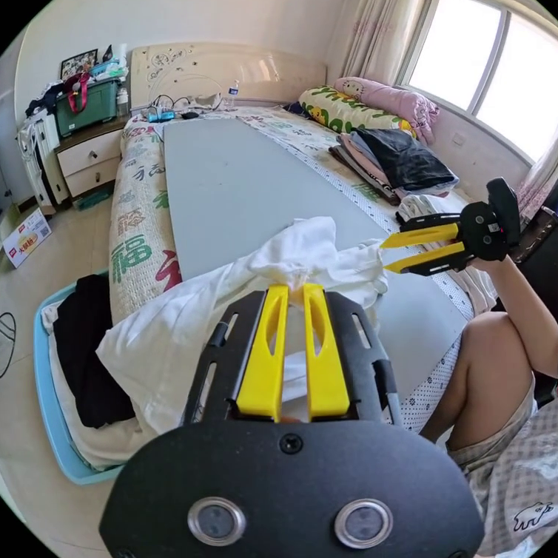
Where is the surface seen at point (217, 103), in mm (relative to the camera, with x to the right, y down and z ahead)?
(-548, -1468, 1349)

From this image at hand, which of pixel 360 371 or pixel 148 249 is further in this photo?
pixel 148 249

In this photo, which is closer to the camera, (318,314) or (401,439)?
(401,439)

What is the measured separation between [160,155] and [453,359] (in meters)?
1.20

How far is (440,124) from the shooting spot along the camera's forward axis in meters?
1.20

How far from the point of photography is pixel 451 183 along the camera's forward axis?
0.63m

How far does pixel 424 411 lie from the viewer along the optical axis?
9.99 inches

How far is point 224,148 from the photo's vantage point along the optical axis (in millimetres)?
762

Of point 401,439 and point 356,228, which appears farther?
point 356,228

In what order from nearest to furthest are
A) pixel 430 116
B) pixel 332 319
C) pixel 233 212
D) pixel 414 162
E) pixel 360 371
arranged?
pixel 360 371 < pixel 332 319 < pixel 233 212 < pixel 414 162 < pixel 430 116

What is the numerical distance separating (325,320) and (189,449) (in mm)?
74

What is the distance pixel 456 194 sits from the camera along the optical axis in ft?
3.80

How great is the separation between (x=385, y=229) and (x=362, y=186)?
290mm

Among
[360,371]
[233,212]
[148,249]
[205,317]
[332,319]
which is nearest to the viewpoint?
[360,371]

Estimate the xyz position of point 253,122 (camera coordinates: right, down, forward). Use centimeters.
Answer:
(-19.9, -109.1, 121.1)

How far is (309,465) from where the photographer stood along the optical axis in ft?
0.13

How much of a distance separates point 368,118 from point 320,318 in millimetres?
1754

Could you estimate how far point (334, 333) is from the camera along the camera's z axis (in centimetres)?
8.5

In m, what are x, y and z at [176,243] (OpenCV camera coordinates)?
(-0.212, -0.072, 0.397)

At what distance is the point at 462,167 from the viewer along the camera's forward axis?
1.23 metres

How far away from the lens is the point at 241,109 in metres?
1.52

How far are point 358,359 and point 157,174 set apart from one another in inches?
32.36

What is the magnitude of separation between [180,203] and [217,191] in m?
0.10
